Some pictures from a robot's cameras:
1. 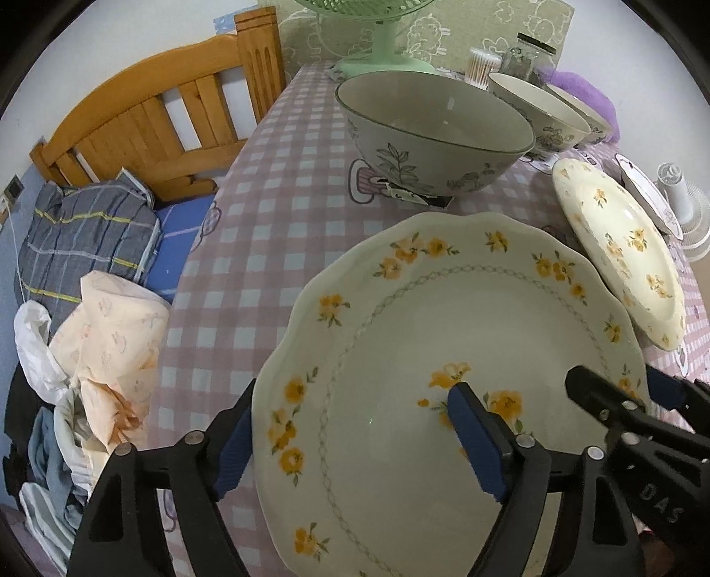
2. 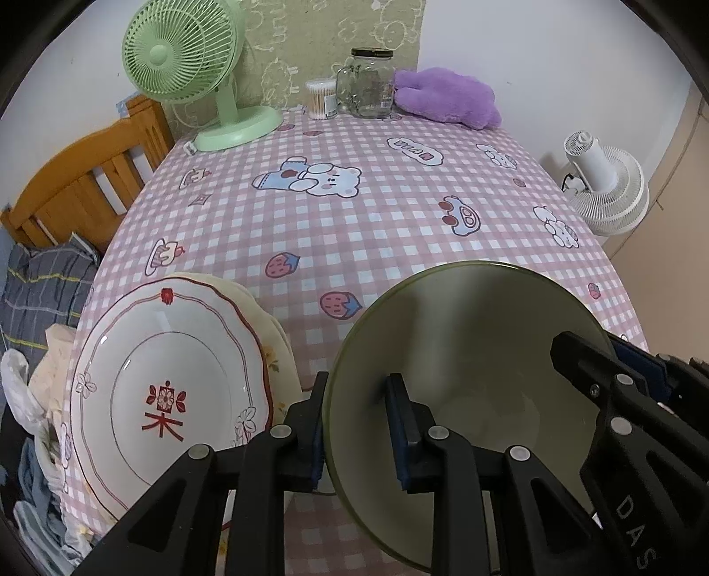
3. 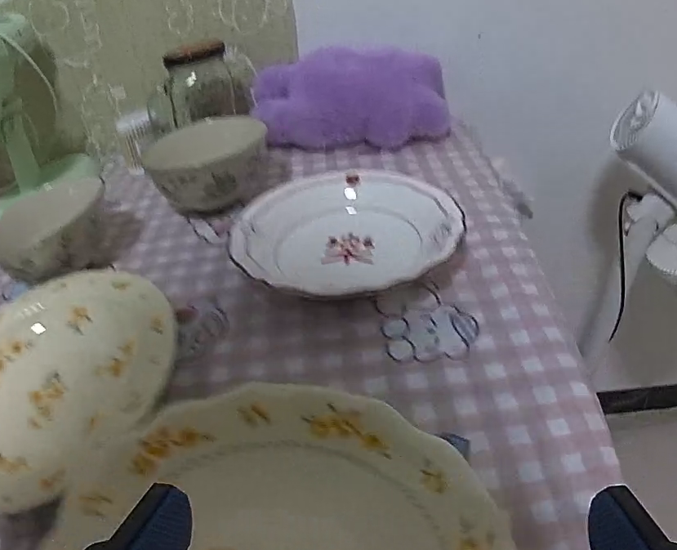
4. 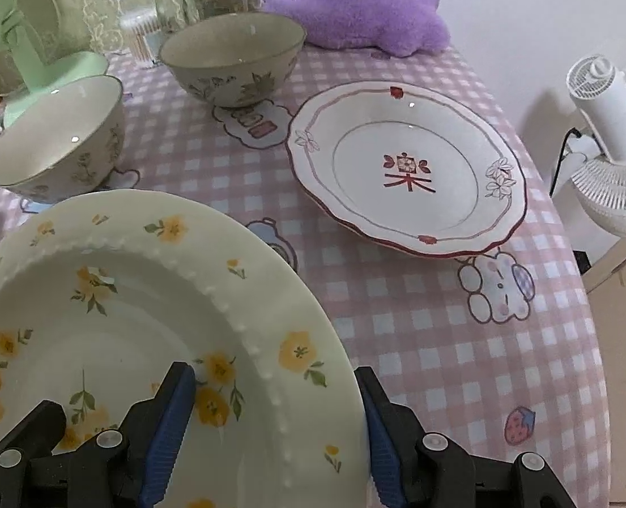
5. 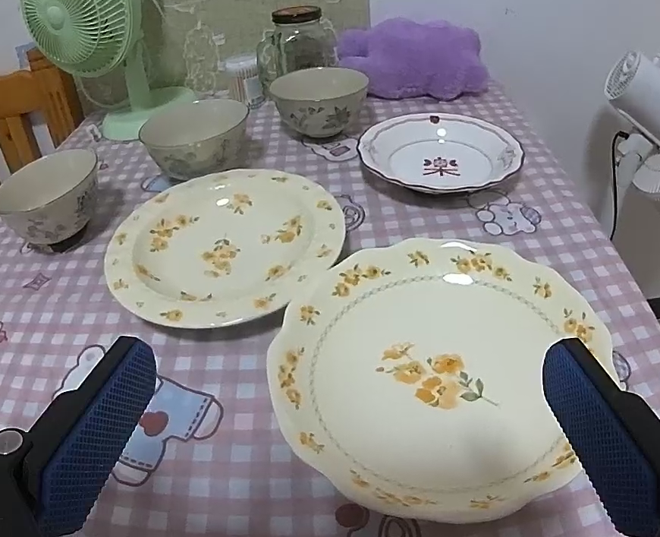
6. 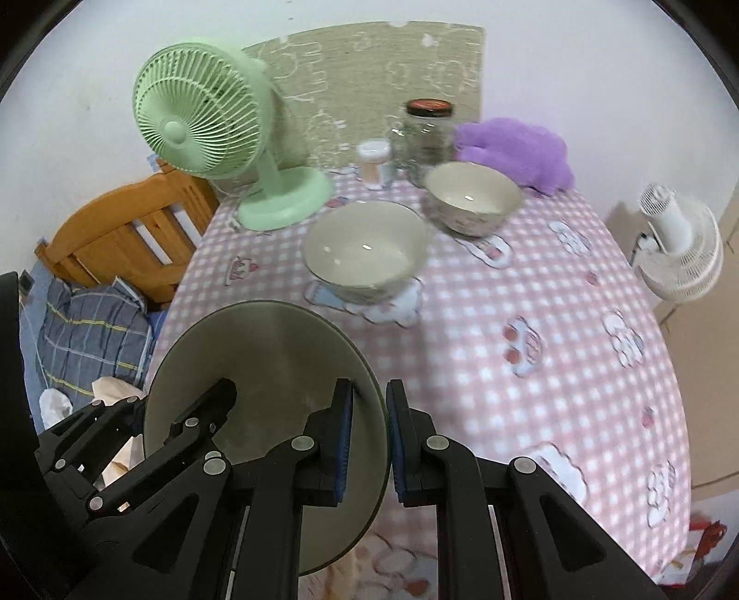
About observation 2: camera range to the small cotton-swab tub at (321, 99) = 37.2 cm.
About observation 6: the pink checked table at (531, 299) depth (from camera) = 29.3 cm.
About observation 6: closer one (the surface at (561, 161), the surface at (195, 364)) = The surface at (195, 364).
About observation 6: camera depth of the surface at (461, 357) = 26.8 cm.
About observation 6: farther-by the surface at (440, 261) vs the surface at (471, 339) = 5.9 cm.
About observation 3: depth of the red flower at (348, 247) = 40.2 cm.
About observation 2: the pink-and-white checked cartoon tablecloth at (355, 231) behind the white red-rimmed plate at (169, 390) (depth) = 10.8 cm.
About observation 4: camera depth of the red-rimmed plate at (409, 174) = 25.5 cm.
